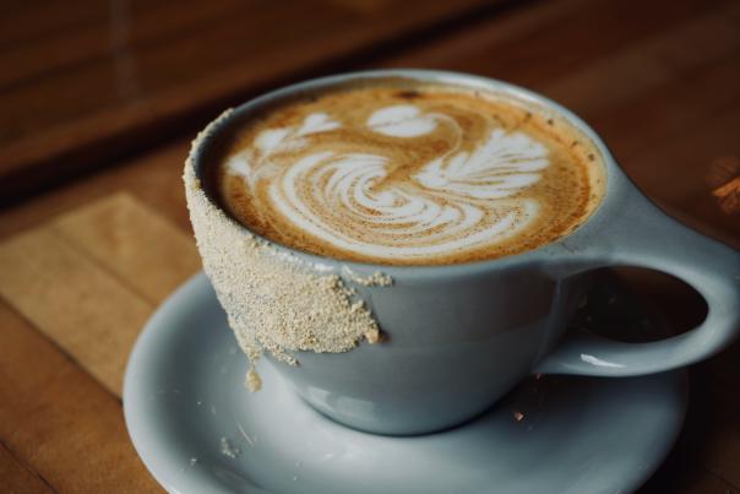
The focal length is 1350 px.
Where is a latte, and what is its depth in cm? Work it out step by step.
Location: (411, 175)
Endpoints: (219, 172), (602, 175)
Apparent span = √((602 - 219)² + (175 - 172)²) = 383 px
Actual span ≈ 9.0 cm
Depth = focal length · actual span / apparent span = 1350 · 9.0 / 383 = 31.7 cm
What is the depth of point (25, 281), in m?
0.36
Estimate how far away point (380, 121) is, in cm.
34.0
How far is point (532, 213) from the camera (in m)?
0.30
